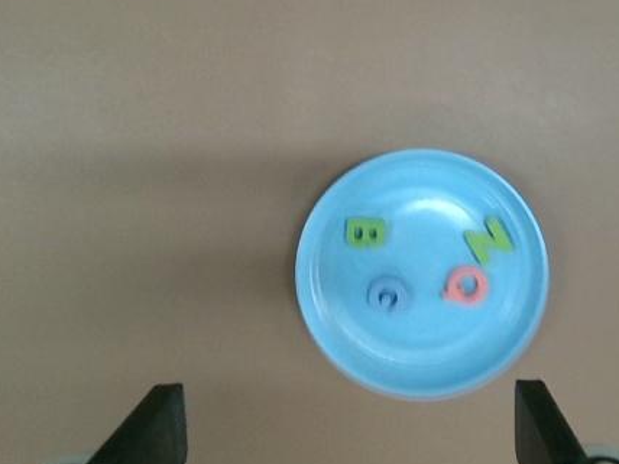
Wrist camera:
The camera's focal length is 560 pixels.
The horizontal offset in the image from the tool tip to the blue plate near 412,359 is 3 cm right.
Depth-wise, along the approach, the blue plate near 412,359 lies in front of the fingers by 28 cm.
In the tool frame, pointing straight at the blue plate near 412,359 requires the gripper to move down.
